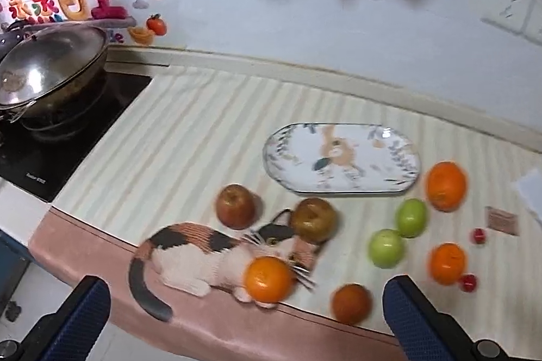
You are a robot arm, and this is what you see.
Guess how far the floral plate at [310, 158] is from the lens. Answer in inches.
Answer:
23 inches
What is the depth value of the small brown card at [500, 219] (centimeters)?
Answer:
48 centimeters
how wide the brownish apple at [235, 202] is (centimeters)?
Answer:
6 centimeters
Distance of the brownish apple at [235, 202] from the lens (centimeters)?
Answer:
48 centimeters
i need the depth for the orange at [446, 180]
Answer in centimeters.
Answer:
47 centimeters
